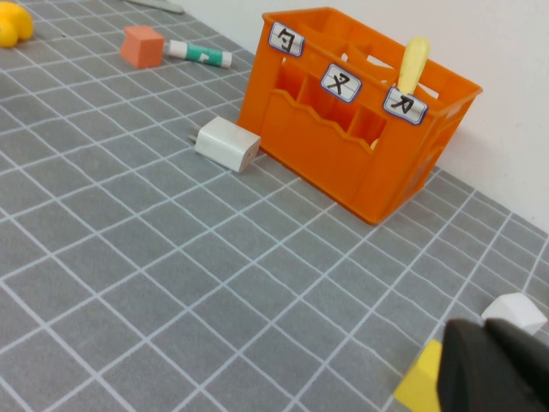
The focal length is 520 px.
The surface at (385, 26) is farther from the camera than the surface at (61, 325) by 32.0 cm.
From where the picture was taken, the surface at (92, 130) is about 48.0 cm away.
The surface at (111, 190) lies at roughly 42.9 cm from the camera.
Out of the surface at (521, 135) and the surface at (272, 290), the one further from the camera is the surface at (521, 135).
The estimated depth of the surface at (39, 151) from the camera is 43.6 cm.
